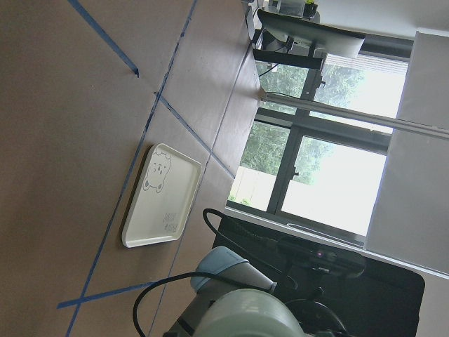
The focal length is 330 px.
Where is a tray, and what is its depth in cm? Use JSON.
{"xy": [163, 199], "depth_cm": 77.0}
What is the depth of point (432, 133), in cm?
123.9
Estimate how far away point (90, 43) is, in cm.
43.1
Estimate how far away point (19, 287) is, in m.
0.426
